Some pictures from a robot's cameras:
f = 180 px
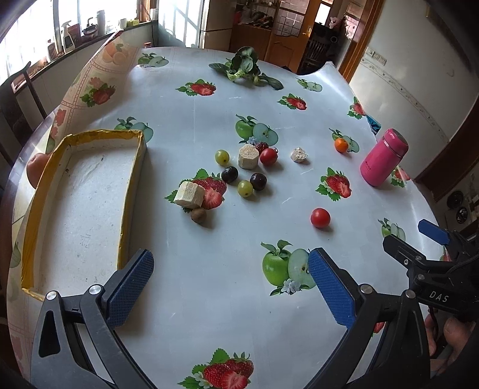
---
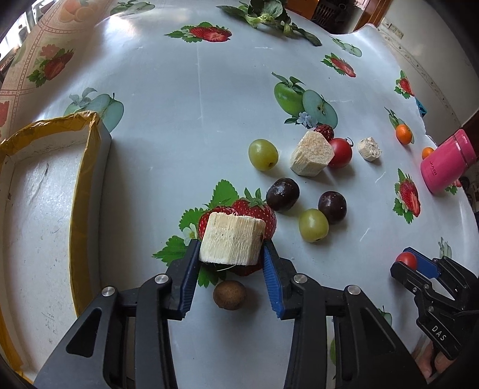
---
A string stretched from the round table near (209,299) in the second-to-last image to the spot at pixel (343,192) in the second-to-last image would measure 30 cm.
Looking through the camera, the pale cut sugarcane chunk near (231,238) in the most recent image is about 10 cm away.
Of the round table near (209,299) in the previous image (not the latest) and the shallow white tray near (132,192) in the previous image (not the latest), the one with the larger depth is the shallow white tray.
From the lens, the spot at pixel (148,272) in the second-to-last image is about 10 cm away.
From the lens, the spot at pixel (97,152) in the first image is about 28 cm away.
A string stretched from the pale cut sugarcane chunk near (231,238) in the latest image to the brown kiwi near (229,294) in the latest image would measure 4 cm.
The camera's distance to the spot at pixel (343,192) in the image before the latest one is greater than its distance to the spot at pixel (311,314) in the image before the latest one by 12 cm.
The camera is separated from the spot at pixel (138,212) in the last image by 13 cm.
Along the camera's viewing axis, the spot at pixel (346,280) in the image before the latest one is 7 cm out.
